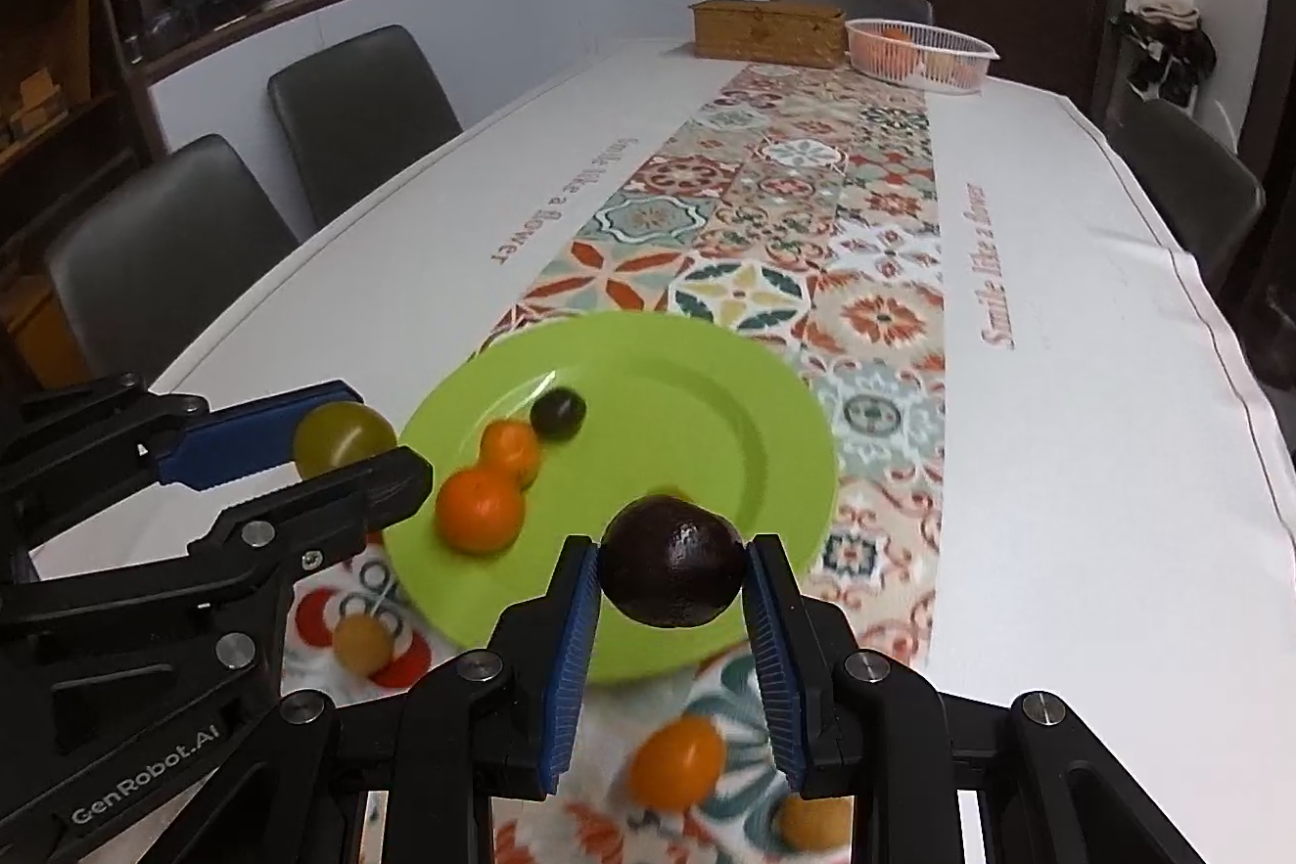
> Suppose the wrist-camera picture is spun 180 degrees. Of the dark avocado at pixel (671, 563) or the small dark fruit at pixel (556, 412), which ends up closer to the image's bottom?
the small dark fruit
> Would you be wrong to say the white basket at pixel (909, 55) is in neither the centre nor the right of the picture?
yes
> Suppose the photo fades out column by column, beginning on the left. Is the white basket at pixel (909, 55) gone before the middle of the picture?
no
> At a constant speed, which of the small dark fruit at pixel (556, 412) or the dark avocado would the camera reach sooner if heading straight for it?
the dark avocado
